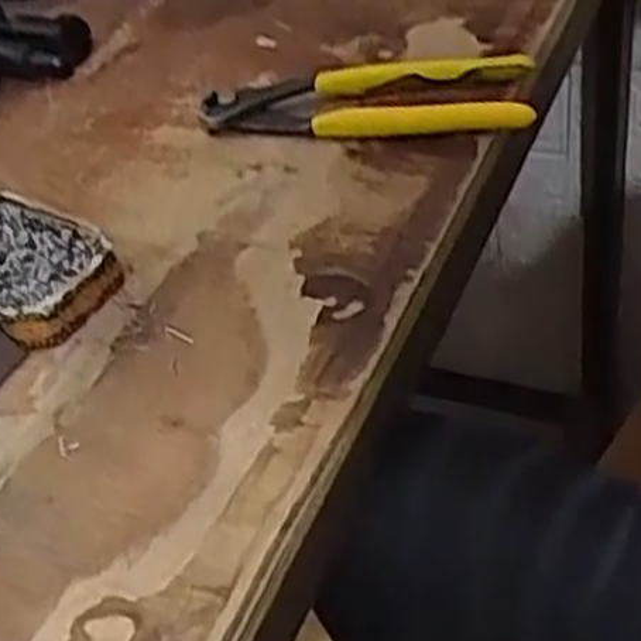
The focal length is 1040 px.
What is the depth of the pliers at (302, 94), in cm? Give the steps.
Edges: (205, 127), (529, 104)
Real size across the line of sight ≈ 16.1 cm
Size in pixels = √((529 − 205)² + (127 − 104)²) = 325 px
Depth = focal length × real size ÷ size in pixels = 1040 × 16.1 ÷ 325 = 51.5 cm
